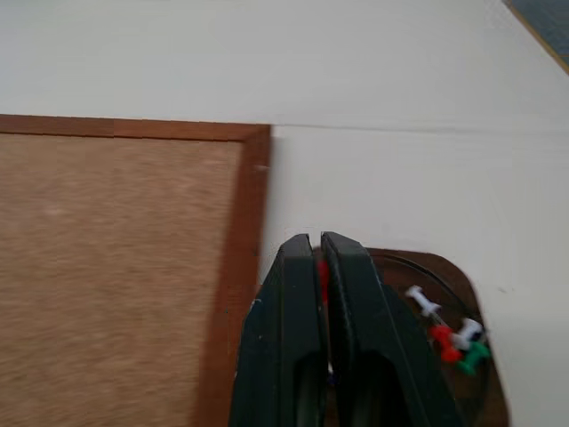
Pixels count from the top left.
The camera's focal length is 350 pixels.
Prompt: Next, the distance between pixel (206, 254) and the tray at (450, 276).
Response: about 11.9 cm

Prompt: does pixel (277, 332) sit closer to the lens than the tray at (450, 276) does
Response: yes

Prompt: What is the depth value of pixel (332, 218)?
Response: about 20.1 cm

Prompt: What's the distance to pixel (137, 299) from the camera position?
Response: about 15.9 cm

